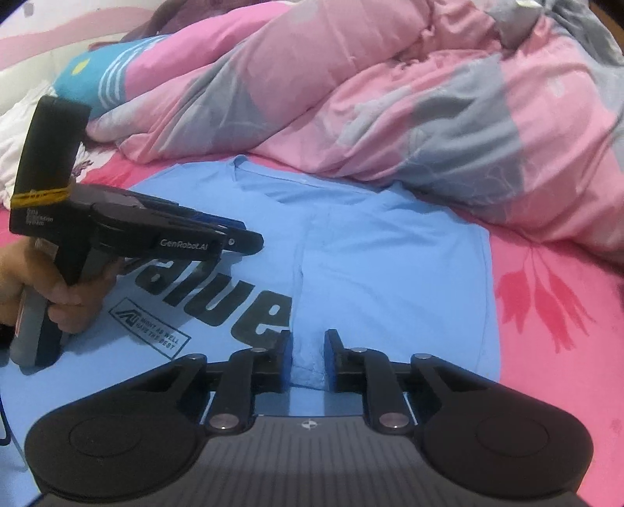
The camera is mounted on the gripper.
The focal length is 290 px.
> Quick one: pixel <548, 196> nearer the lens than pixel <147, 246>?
No
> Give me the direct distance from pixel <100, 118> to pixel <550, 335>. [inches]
Approximately 30.1 inches
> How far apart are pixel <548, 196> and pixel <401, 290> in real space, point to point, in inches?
Approximately 7.7 inches
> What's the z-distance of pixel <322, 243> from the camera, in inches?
Approximately 9.3 inches
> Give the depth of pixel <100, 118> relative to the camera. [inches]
Approximately 16.9 inches
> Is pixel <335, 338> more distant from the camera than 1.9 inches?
Yes
